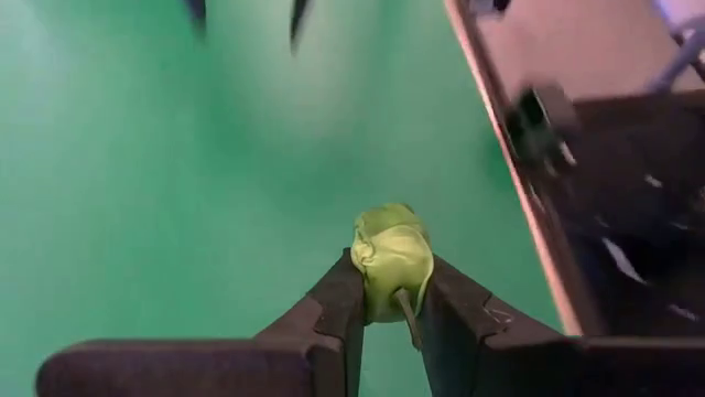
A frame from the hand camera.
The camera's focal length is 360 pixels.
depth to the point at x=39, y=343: 7.8in
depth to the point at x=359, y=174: 10.7in
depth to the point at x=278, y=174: 10.3in
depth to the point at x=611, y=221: 11.0in
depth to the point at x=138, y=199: 9.5in
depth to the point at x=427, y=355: 3.3in
